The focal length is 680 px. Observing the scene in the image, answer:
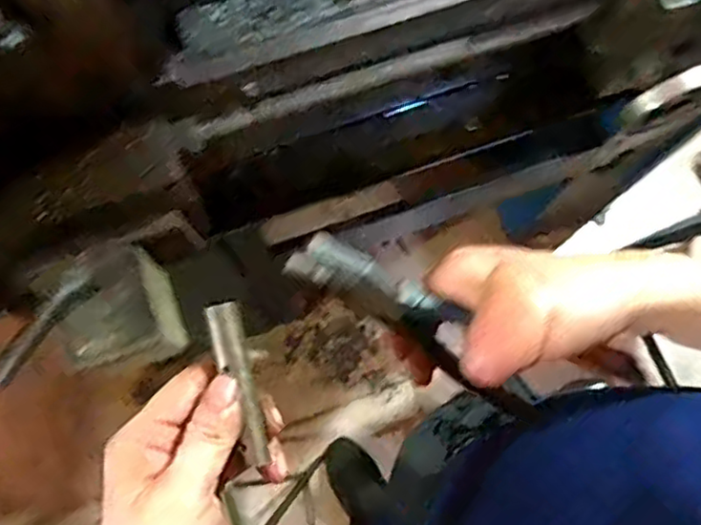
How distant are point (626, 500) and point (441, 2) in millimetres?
401

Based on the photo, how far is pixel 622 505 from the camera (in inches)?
11.64

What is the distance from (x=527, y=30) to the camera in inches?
22.69

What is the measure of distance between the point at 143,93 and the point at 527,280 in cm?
32.5

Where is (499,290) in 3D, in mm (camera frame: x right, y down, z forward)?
(71, 13, 326)

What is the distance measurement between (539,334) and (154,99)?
343mm

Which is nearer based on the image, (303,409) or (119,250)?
(119,250)

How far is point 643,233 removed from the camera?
4.814 feet

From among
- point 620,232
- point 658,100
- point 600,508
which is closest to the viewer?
point 600,508

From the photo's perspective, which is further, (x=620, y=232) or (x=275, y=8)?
(x=620, y=232)

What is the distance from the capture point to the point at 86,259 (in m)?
0.527

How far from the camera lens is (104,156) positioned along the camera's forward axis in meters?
0.508

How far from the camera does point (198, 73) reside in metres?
0.500

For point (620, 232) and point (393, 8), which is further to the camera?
point (620, 232)

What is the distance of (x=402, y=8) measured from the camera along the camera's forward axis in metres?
0.544

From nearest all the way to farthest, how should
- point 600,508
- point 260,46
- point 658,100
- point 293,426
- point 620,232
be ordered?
point 600,508 < point 260,46 < point 658,100 < point 293,426 < point 620,232

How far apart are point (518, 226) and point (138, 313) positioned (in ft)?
3.297

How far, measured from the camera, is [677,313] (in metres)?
0.317

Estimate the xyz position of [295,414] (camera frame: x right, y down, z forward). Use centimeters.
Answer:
(-10.9, 30.2, 135.5)

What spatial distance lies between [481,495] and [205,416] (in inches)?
7.17

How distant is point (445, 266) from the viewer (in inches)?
13.56

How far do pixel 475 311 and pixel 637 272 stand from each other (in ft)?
0.264

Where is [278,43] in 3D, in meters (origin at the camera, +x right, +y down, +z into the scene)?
(-0.055, -0.168, 0.525)
